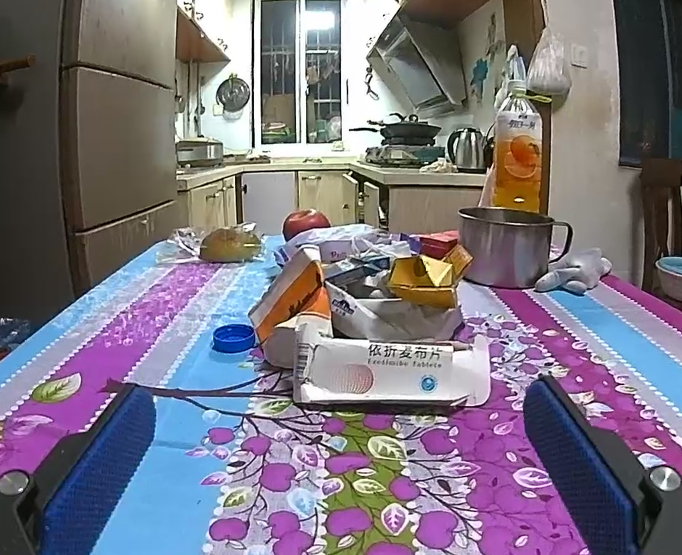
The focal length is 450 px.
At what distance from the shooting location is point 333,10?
10.876ft

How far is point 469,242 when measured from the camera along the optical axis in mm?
575

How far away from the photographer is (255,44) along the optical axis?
330.3 centimetres

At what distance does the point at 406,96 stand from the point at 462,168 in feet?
4.820

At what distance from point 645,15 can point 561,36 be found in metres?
0.638

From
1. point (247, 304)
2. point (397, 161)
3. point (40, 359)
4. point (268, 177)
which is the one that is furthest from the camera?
point (268, 177)

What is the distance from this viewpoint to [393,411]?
287 millimetres

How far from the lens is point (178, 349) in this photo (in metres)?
0.389

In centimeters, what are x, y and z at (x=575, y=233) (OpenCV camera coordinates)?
(92.1, -16.7, 157.1)

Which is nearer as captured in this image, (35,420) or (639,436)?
(639,436)

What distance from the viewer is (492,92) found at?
6.252 ft

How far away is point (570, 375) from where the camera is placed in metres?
0.313

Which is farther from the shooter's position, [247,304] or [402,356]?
[247,304]

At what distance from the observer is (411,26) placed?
84.40 inches

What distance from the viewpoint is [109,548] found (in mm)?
164

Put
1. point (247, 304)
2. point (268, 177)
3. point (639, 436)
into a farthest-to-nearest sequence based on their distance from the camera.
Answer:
1. point (268, 177)
2. point (247, 304)
3. point (639, 436)

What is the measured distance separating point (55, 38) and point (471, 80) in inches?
80.72

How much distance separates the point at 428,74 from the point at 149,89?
1.772 m

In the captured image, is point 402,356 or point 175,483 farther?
point 402,356

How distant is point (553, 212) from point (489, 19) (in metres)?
1.027

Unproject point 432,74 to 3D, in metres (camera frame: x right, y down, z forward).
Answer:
(0.499, -1.107, 2.224)

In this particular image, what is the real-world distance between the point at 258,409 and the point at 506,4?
189.8 centimetres

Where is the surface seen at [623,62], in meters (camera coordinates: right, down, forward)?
(1.210, -0.908, 1.455)
